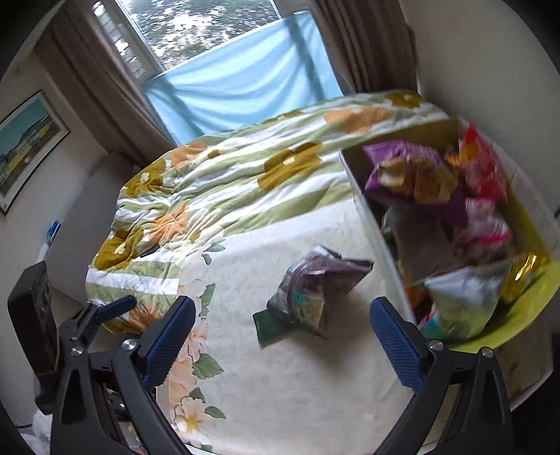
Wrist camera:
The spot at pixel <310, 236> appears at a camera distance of 375 millimetres.
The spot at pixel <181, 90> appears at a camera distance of 1102 millimetres.
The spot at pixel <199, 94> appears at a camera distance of 1157 millimetres.
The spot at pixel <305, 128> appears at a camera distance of 875 millimetres.
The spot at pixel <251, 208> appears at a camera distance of 765 millimetres.
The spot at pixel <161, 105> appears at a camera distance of 1146 millimetres.
